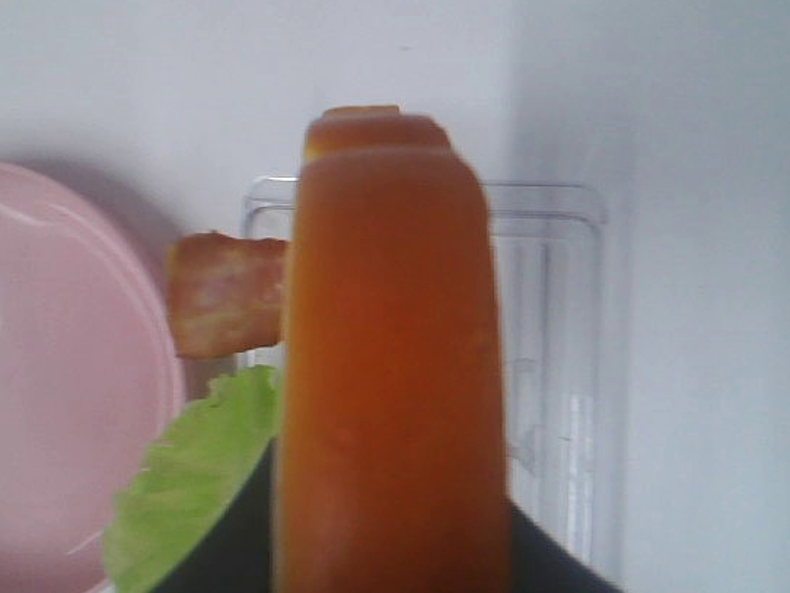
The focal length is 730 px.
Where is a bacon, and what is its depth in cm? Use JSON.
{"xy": [223, 279], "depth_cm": 25.6}
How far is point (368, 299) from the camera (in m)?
0.065
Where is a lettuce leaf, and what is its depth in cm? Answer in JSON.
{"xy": [197, 465], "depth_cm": 26.2}
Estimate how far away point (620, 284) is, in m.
0.296
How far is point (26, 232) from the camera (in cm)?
34.7
